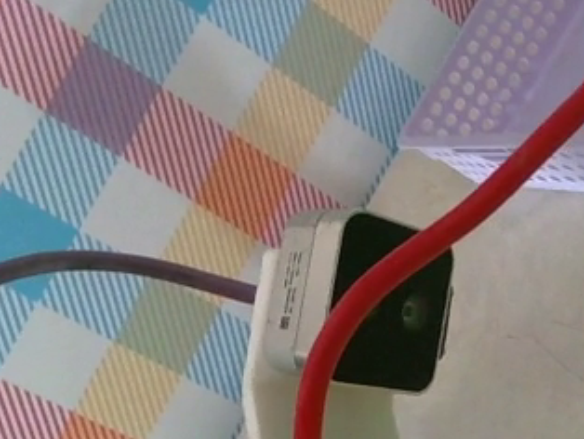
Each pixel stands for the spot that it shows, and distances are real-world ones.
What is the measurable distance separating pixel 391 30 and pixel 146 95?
298 millimetres

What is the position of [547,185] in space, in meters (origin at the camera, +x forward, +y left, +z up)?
(0.512, -0.178, 0.023)

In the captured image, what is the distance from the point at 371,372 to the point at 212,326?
25.64 inches

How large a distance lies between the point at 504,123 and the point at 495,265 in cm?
14.4

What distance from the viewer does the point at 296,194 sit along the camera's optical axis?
847mm

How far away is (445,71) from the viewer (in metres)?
0.608

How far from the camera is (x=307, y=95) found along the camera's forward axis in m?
0.850

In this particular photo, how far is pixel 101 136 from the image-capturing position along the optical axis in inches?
30.58

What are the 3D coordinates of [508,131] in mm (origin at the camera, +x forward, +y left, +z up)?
(621, -182, 73)

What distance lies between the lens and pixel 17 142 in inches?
29.57

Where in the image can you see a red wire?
[313,406]

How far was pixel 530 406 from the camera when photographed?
42.3 cm

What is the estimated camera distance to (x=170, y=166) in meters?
0.800

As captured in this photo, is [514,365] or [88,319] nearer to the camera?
[514,365]

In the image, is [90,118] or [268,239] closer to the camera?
[90,118]

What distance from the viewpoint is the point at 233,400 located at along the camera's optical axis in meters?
0.826

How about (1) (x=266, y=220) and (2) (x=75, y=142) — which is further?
(1) (x=266, y=220)

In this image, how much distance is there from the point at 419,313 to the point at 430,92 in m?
0.442
